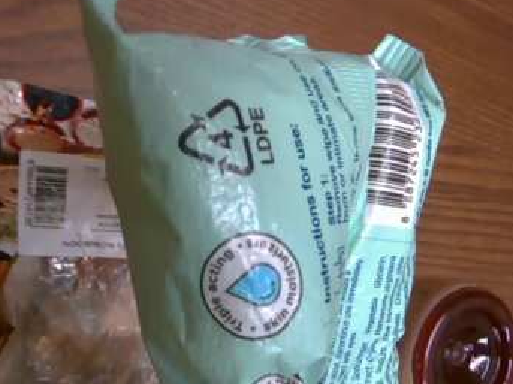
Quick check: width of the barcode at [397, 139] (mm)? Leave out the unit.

10

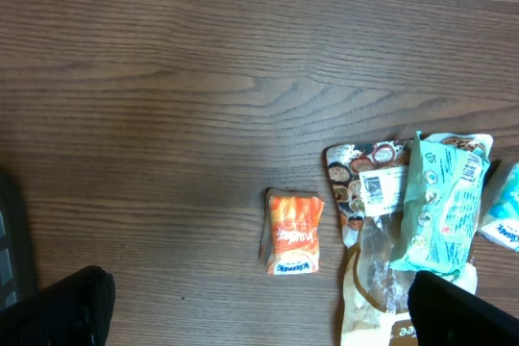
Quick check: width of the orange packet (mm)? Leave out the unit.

48

